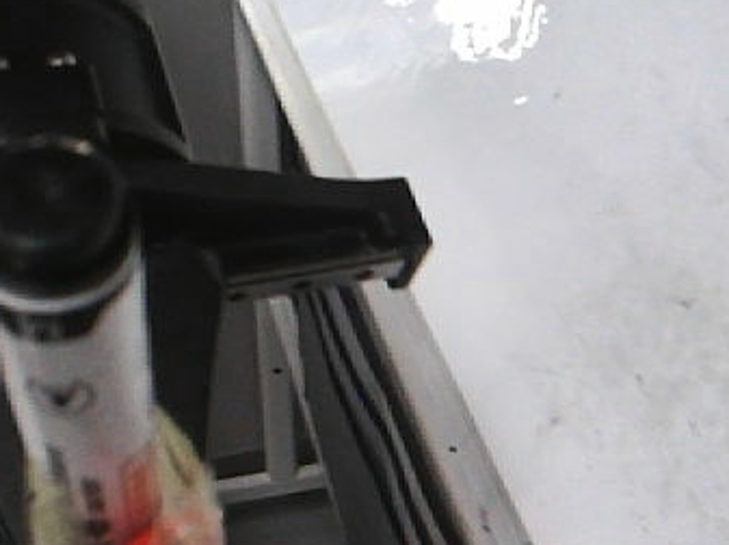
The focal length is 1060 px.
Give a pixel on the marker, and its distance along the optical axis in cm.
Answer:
[83, 433], 9.4 cm

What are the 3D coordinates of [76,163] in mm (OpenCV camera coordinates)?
(-23, -9, 84)

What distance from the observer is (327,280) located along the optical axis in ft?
0.681

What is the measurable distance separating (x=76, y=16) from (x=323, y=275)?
66mm

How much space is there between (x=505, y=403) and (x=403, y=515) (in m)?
0.241

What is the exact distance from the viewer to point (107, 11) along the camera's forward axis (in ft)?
0.668

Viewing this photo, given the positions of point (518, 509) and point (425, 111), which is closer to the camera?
point (518, 509)

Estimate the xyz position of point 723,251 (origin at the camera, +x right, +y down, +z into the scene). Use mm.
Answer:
(105, -6, 321)

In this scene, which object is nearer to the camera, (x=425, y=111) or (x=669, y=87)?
(x=669, y=87)

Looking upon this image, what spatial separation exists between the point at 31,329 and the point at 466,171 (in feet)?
1.150

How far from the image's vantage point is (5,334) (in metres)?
0.086

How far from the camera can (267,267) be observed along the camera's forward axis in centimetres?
19.9

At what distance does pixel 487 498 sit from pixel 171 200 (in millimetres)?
196

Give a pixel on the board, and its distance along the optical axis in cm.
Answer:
(719, 241), 32.3 cm

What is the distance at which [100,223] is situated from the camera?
0.083 m

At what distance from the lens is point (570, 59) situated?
0.405 meters

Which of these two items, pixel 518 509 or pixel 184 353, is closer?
pixel 184 353

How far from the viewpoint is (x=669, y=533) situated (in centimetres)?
29.4

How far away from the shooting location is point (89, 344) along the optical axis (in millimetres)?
87
